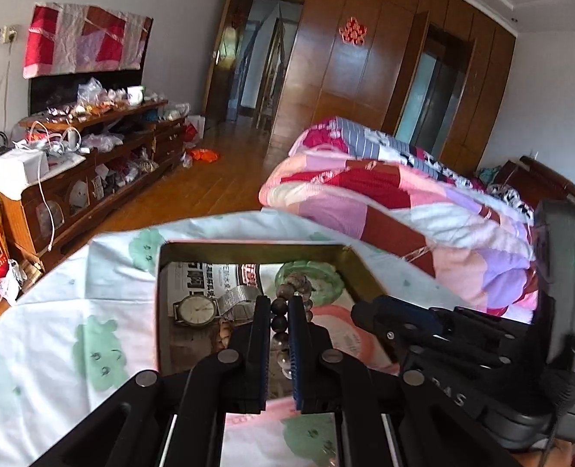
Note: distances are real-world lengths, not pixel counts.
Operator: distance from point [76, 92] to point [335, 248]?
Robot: About 147.0 cm.
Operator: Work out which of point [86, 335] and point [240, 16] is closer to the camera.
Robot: Point [86, 335].
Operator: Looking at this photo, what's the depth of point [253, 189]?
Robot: About 192.0 cm.
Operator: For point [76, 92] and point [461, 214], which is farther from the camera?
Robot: Point [76, 92].
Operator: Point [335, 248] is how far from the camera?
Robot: About 29.0 cm.
